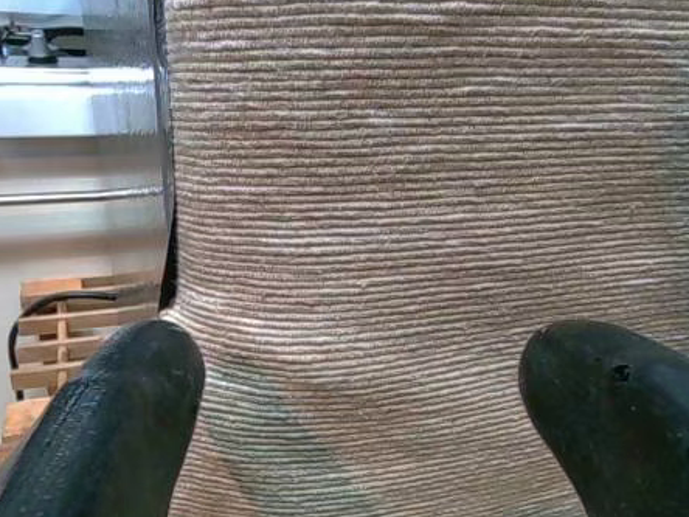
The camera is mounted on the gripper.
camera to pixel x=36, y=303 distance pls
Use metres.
About 0.50 metres.
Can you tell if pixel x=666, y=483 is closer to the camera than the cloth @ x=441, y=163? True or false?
True.
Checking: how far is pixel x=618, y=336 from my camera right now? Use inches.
About 3 inches.
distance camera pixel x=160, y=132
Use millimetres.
About 131 millimetres.
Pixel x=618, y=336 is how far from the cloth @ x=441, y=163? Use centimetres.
About 4 centimetres.
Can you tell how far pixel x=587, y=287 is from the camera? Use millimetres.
About 124 millimetres.
